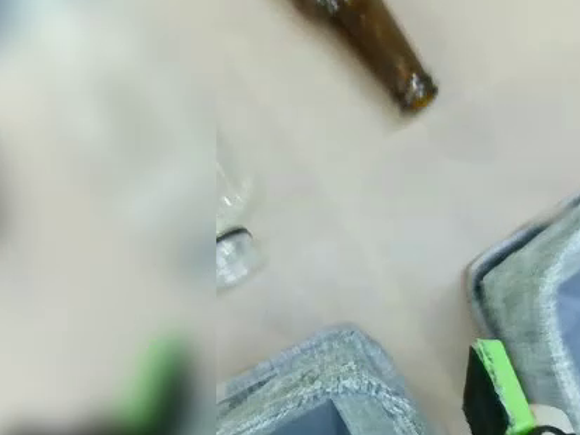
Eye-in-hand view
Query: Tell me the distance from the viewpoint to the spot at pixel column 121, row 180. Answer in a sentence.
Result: The z-distance from the camera to the spot at pixel column 121, row 180 is 31.9 centimetres.
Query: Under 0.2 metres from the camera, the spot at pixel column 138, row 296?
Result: nope
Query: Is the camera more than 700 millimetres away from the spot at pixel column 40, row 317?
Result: nope
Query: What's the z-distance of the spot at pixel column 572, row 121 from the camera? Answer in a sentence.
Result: The z-distance from the camera to the spot at pixel column 572, row 121 is 28.1 centimetres.
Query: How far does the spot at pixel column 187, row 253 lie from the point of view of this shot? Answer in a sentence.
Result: The z-distance from the camera to the spot at pixel column 187, row 253 is 30.4 centimetres.
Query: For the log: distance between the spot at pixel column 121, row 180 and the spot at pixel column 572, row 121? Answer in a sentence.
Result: The straight-line distance between the spot at pixel column 121, row 180 and the spot at pixel column 572, row 121 is 29.0 centimetres.
